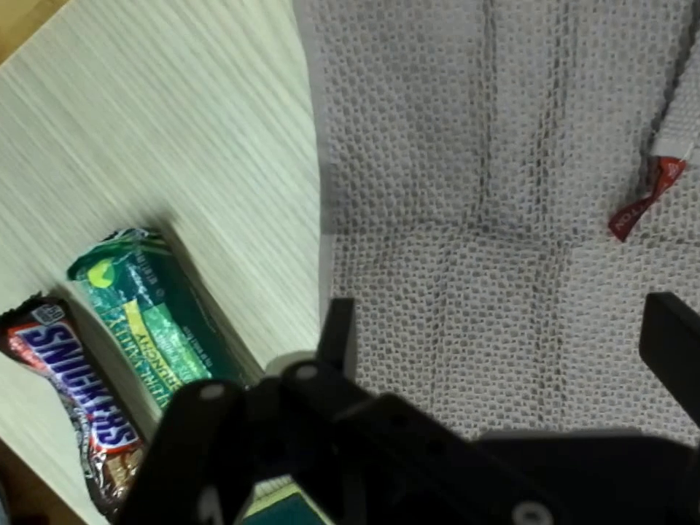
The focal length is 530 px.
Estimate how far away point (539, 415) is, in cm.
26.9
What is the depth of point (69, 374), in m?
0.261
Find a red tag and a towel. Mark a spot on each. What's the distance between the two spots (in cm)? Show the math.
Red tag: pixel (671, 166), depth: about 22.0 cm
Towel: pixel (496, 100), depth: about 22.4 cm
Difference across the image: about 7.7 cm
Depth difference = 22.4 - 22.0 = 0.4 cm
Distance = sqrt(difference across the image^2 + depth difference^2) = sqrt(7.7^2 + 0.4^2) = 7.7 cm
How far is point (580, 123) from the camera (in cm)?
22.3
